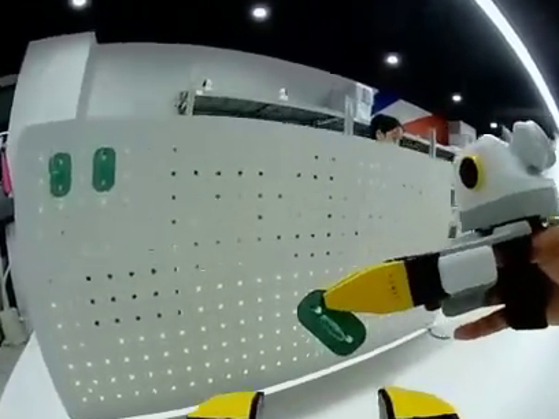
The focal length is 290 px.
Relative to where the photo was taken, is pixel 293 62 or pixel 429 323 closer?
pixel 429 323

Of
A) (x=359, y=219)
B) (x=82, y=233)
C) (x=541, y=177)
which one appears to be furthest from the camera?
(x=359, y=219)

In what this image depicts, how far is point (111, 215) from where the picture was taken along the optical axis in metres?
0.269

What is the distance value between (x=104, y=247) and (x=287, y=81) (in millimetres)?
3229

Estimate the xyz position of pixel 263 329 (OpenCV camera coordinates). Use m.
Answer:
(-0.023, 0.156, 0.357)

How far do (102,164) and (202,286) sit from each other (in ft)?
0.585

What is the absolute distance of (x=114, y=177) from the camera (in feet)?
0.880

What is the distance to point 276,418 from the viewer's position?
0.308 m

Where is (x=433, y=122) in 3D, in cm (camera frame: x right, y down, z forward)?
(258.0, -160.7, 435.6)

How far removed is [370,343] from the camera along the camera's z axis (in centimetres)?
45.4

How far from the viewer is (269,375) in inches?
14.32

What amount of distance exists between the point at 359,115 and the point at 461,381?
2912mm

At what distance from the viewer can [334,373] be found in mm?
412

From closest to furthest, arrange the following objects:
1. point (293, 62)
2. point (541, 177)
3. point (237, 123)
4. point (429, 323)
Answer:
point (541, 177) → point (237, 123) → point (429, 323) → point (293, 62)

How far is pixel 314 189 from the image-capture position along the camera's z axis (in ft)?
1.242

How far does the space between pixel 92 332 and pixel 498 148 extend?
0.415 m

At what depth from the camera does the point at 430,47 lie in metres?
2.748

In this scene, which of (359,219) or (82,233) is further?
(359,219)

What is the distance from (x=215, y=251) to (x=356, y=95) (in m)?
2.968

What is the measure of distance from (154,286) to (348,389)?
31.5cm

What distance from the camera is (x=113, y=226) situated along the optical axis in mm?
270

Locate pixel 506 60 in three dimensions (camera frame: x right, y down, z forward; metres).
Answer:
(2.679, -2.044, 2.439)

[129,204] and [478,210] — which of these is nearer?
[478,210]
